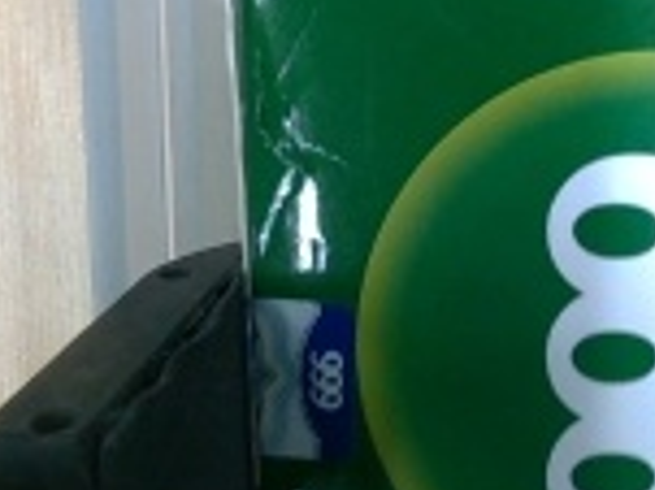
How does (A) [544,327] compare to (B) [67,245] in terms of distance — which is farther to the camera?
(B) [67,245]

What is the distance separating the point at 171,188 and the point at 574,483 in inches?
5.20

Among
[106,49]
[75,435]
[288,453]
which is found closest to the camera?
[75,435]

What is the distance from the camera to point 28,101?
7.82 inches

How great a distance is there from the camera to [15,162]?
201mm

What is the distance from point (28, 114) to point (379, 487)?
13.7 centimetres

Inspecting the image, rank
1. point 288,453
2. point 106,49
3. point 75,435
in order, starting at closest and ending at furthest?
point 75,435
point 288,453
point 106,49

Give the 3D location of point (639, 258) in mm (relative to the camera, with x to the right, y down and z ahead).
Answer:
(26, 1, 75)

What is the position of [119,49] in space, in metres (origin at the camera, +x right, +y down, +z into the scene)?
(-0.038, -0.038, 0.195)

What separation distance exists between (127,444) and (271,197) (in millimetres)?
25

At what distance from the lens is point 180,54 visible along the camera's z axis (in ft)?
0.633

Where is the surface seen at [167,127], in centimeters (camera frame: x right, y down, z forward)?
(-3.0, -2.3, 19.6)

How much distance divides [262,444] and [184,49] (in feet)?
0.391

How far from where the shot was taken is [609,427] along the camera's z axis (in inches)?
3.06

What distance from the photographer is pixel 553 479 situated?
0.080m

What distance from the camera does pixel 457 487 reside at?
3.27 inches

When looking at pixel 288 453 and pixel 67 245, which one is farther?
pixel 67 245

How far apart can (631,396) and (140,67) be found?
140 millimetres

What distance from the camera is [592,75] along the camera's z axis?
7.4 cm

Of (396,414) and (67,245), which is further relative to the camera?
(67,245)

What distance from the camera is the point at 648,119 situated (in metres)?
0.073

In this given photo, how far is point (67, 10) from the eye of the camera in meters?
0.195
